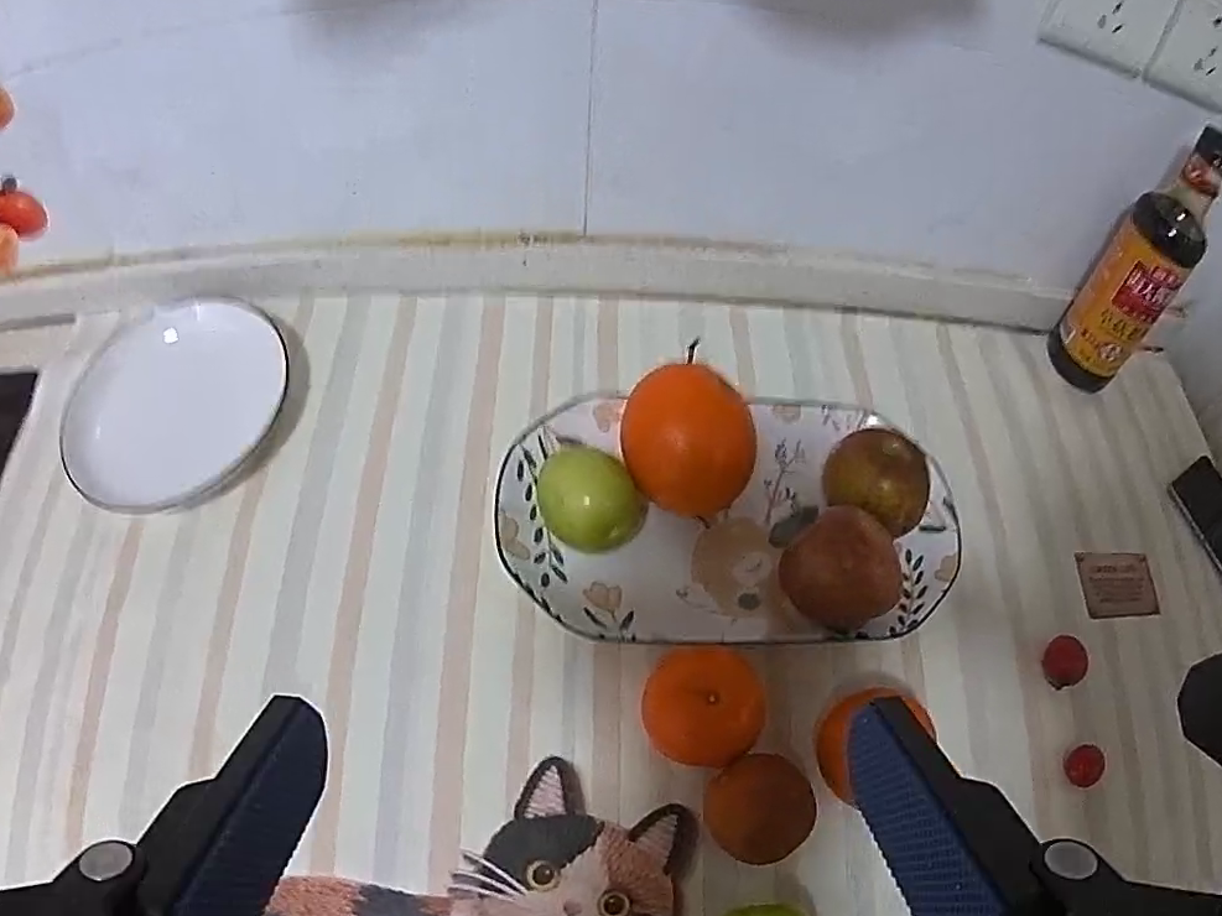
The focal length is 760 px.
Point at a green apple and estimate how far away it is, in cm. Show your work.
Pixel: (593, 509)
Edge pixels: (557, 450), (616, 547)
Size in the image = √((616 − 557)² + (547 − 450)²) = 114 px
Real size ≈ 6.1 cm
Depth = focal length × real size ÷ size in the image = 760 × 6.1 ÷ 114 = 40.7 cm
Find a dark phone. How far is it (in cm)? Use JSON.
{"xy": [1206, 493], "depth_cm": 46.7}
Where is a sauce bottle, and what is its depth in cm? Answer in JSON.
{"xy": [1158, 241], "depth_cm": 39.2}
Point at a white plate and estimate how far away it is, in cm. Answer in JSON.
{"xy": [175, 404], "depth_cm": 47.6}
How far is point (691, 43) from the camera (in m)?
0.37
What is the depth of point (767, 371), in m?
0.51
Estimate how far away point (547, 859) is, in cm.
35.3
